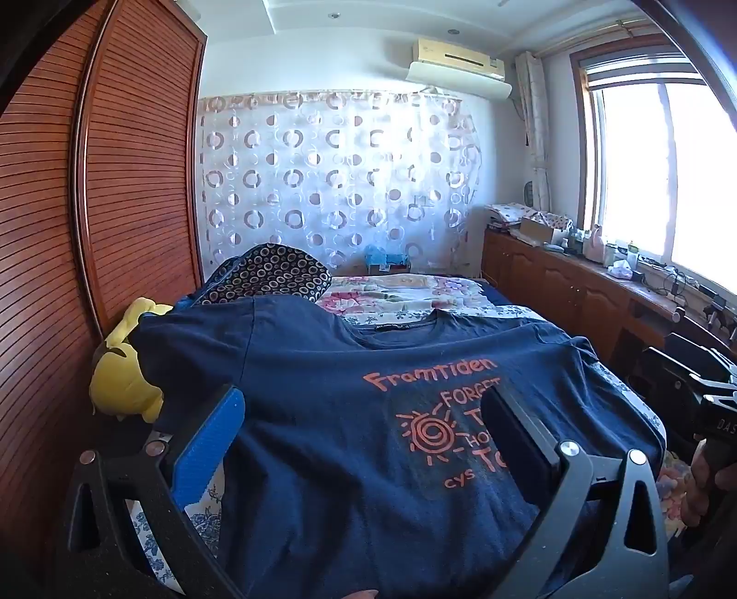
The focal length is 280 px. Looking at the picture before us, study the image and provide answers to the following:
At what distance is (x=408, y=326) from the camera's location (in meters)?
0.49

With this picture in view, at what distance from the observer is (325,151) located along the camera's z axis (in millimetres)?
1866

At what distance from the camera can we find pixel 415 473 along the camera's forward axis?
8.85 inches

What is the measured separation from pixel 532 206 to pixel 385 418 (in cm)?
235.8

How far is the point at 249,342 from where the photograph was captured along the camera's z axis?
31.5 centimetres

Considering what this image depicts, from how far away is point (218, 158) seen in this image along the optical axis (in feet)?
5.79

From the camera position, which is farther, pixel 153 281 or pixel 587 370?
pixel 153 281

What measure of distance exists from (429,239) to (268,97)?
1723mm

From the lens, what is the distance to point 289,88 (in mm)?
1621

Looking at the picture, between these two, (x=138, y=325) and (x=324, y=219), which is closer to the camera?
(x=138, y=325)

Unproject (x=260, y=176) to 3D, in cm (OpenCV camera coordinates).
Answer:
(-77.1, -101.0, 188.5)

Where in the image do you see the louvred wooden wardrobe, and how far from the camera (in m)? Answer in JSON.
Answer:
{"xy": [138, 175], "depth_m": 0.653}

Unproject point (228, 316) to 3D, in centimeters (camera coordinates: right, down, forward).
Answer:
(-17.2, 0.8, 33.8)

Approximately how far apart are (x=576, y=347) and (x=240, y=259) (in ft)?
1.98

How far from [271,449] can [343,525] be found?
3.91 inches

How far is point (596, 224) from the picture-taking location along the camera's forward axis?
4.232 feet

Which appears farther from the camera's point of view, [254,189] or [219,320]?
[254,189]

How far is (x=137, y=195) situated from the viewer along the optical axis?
67.4 cm
